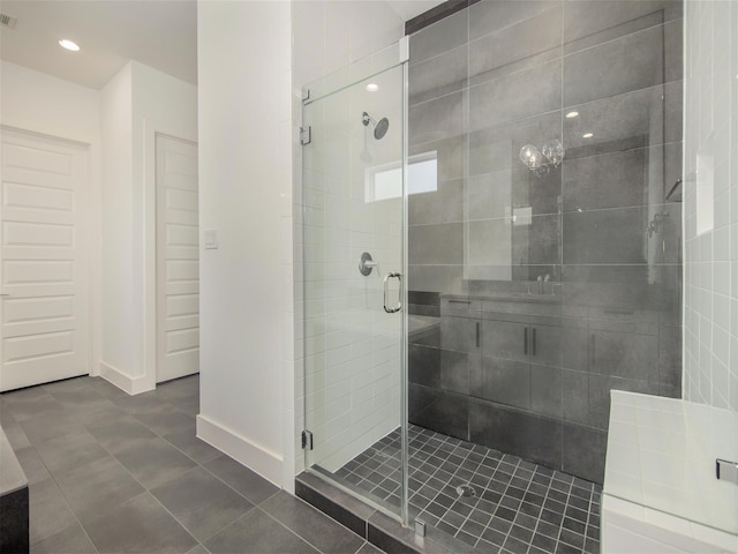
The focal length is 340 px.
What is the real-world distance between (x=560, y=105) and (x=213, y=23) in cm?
212

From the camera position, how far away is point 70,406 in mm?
2682

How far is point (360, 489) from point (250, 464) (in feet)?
2.23

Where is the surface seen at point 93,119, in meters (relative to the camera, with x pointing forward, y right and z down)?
(3.42, -2.78, -1.59)

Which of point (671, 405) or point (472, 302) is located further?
point (472, 302)

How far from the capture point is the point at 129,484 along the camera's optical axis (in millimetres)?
1711

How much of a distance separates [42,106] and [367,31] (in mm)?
3117

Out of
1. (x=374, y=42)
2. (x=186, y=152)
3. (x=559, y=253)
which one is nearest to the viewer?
(x=559, y=253)

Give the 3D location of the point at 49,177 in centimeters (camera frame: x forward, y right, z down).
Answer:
(319, -302, -94)

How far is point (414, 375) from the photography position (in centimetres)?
251

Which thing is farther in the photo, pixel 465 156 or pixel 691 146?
pixel 465 156

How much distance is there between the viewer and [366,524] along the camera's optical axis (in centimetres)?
138

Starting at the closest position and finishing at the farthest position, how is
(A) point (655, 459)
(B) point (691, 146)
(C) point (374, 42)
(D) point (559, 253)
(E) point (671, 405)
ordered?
(A) point (655, 459)
(E) point (671, 405)
(B) point (691, 146)
(D) point (559, 253)
(C) point (374, 42)

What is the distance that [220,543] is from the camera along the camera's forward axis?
136cm

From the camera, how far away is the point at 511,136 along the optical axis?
211 cm

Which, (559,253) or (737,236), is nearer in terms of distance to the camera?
(737,236)

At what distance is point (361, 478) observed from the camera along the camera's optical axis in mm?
1676

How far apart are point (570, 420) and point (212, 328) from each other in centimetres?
218

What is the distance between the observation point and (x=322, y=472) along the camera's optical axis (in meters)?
1.68

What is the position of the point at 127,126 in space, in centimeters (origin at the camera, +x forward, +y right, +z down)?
(303, -217, -135)

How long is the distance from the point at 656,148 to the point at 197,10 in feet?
9.50

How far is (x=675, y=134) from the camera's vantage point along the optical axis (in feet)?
5.38

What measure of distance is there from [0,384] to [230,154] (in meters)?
3.07
